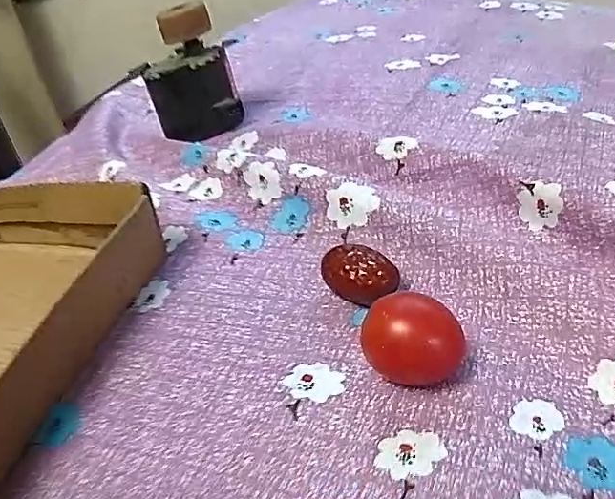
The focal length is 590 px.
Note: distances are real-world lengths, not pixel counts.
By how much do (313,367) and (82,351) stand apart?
3.82 inches

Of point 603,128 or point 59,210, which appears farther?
point 603,128

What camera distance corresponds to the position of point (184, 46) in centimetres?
38.4

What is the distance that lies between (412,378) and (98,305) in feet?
0.43

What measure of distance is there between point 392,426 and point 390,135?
0.675ft

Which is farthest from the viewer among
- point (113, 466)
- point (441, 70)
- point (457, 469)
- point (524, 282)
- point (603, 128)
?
point (441, 70)

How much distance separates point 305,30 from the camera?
0.58m

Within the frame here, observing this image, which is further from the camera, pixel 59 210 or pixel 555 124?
pixel 555 124

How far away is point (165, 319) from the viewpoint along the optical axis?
241mm

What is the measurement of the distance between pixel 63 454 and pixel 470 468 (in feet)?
0.47

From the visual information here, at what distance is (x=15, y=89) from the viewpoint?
174.3 centimetres

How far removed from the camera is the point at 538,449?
0.511 ft

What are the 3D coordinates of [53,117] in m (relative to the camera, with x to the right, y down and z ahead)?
(-0.858, -0.508, 1.893)

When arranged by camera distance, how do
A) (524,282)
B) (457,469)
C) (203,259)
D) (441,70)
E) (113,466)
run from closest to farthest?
1. (457,469)
2. (113,466)
3. (524,282)
4. (203,259)
5. (441,70)

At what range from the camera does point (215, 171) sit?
1.062 ft

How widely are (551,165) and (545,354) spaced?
138mm

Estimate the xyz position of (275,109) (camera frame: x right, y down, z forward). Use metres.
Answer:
(-0.022, -0.100, 0.408)

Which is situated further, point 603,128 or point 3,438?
point 603,128

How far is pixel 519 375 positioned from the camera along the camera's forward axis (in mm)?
179

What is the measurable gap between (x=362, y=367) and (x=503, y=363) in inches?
1.89

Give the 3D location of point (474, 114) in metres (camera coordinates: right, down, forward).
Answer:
(0.099, -0.088, 0.348)

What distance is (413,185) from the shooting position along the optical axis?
10.97 inches

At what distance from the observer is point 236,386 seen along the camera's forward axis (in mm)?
200
